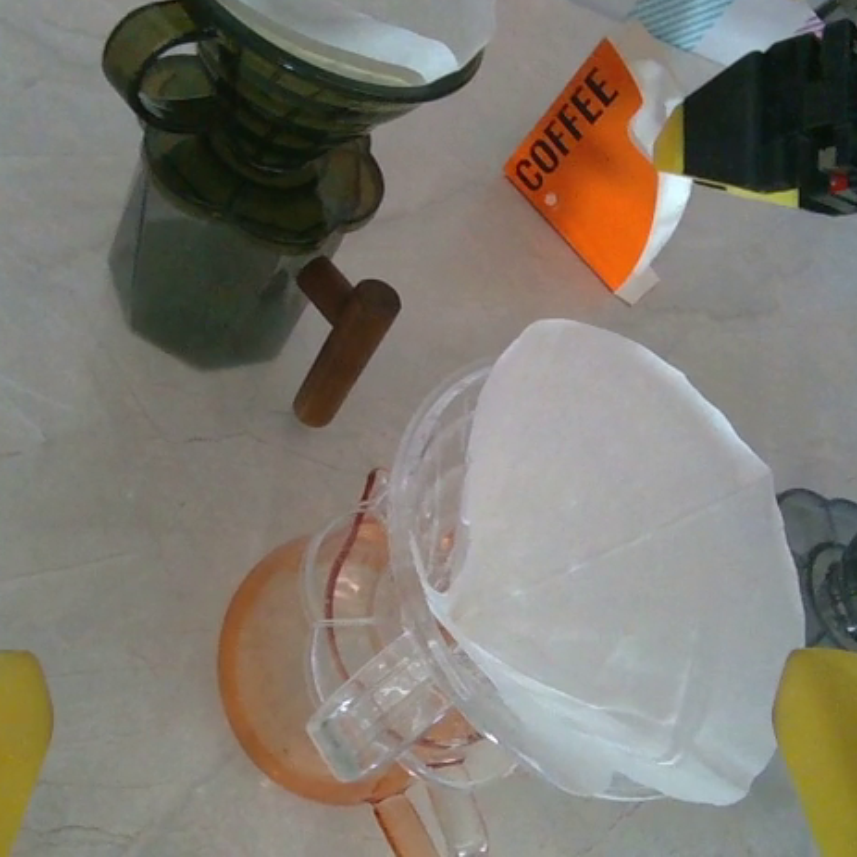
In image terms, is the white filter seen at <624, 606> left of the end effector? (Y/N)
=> N
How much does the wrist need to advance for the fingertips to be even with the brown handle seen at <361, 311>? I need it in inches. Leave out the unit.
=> 7.6
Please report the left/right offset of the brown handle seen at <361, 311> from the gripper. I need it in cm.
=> left 1.7
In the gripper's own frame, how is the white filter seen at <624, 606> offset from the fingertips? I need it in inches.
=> right 2.3; down 2.3; forward 3.2
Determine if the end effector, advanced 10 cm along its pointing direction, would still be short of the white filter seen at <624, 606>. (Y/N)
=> N
